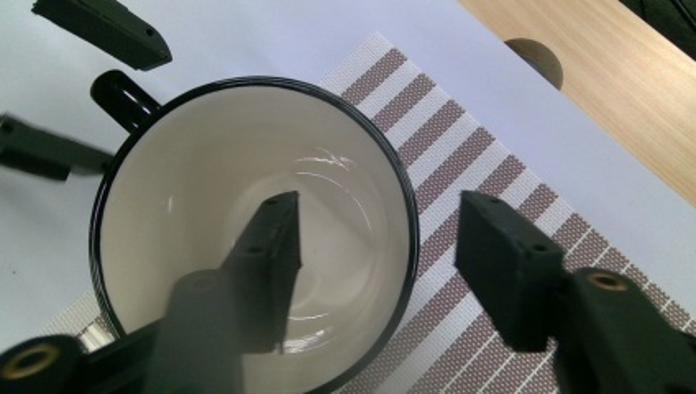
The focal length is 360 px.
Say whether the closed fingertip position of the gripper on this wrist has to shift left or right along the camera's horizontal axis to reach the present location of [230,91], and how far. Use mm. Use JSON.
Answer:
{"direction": "left", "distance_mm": 42}

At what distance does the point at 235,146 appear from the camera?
13.7 cm

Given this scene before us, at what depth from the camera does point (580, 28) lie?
236mm

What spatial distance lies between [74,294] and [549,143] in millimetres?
270

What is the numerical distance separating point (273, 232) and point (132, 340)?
32 millimetres

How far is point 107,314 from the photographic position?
0.298 feet

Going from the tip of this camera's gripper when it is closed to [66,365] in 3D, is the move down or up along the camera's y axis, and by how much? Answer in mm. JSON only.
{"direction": "down", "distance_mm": 17}

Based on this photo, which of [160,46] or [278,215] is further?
[160,46]

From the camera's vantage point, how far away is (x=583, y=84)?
0.23m

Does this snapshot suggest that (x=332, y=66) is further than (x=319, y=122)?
Yes

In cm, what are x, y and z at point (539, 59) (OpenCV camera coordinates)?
(12.5, -8.9, 23.0)

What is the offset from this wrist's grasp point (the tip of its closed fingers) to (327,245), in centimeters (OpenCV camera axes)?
(-1.9, 1.9, 7.7)

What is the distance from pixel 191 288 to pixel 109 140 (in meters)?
0.18

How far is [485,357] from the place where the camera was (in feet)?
0.59

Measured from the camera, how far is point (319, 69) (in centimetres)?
20.8

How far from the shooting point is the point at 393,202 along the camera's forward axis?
106 mm

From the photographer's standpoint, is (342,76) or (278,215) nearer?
(278,215)

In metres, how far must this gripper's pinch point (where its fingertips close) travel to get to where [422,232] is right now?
0.09

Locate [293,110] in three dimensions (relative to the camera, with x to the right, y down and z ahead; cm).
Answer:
(-1.8, -2.8, 11.5)

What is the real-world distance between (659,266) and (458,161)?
0.385ft

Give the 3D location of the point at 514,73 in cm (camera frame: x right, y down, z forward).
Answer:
(9.8, -7.2, 20.7)

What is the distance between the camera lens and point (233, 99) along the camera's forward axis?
0.346ft

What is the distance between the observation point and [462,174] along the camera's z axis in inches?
7.72

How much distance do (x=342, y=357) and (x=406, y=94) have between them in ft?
0.50

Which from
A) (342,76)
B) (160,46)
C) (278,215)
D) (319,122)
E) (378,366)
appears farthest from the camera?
(342,76)

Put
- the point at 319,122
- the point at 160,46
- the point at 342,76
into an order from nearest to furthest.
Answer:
the point at 319,122, the point at 160,46, the point at 342,76

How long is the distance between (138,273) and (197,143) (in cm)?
4.4
